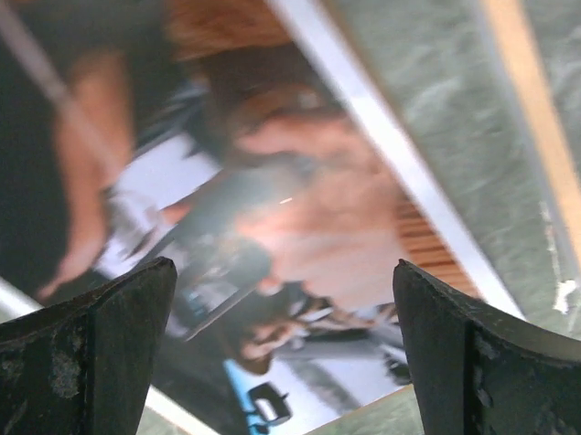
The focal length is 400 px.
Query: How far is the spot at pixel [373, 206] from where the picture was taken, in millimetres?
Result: approximately 256 mm
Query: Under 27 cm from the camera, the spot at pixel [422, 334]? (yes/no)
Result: yes
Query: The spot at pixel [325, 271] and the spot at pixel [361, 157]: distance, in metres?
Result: approximately 0.086 m
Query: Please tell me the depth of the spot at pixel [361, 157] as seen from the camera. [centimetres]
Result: approximately 24.1 cm
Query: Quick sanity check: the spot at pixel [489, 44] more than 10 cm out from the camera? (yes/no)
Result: yes
